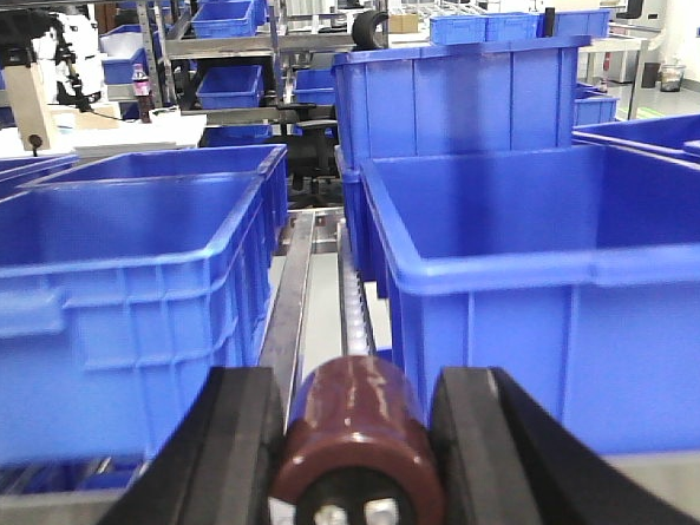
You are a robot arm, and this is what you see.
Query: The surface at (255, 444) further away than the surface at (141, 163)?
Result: no
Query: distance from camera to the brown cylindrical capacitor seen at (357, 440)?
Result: 8.4 centimetres
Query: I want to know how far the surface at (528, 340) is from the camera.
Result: 38.1 centimetres
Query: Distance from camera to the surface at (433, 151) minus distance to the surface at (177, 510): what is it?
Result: 75.4 centimetres
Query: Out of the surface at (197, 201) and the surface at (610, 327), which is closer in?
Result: the surface at (610, 327)
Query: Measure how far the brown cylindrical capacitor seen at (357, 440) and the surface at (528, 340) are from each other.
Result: 31.9 centimetres
